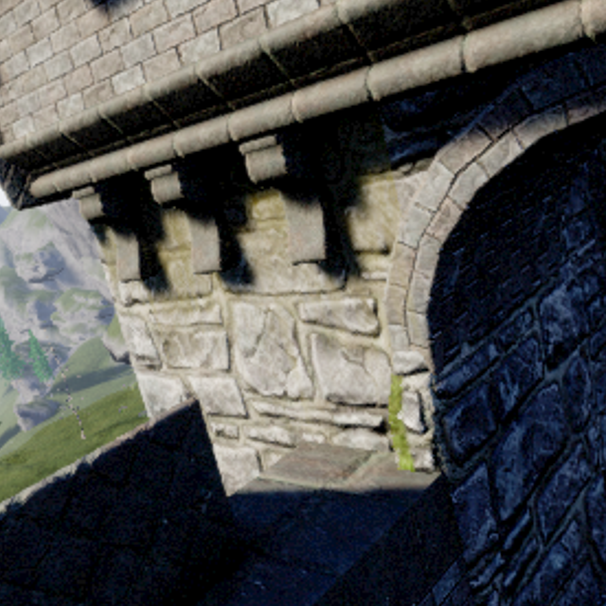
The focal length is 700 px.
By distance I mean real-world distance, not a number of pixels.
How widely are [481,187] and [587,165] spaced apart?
26.1ft

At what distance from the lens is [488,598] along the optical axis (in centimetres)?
470

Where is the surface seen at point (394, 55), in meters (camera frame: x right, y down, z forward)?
(0.45, -1.24, 3.49)

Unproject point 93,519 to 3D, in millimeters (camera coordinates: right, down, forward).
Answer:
(-987, 1013, 3308)

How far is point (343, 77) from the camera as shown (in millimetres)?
3696

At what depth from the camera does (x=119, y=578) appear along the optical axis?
3.40 meters

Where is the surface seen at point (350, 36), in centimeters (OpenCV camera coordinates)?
(23, -133, 347)

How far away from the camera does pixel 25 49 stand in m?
5.24

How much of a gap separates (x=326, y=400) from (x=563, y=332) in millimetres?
2125

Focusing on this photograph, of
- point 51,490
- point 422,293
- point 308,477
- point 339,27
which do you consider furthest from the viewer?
point 308,477

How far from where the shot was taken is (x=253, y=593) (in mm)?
3669

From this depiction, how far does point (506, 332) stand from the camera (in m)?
5.04

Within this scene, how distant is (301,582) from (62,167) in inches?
150

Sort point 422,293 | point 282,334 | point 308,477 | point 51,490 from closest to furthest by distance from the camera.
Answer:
point 51,490 < point 422,293 < point 308,477 < point 282,334

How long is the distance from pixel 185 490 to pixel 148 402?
3093mm

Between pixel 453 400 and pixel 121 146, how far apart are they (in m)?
2.94

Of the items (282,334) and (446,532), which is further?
(282,334)

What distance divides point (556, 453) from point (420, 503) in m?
1.88

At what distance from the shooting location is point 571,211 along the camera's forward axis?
10.2 m

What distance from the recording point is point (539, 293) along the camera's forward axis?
216 inches

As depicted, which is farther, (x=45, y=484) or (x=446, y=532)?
(x=446, y=532)

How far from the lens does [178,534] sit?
3673mm

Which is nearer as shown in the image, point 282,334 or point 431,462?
point 431,462
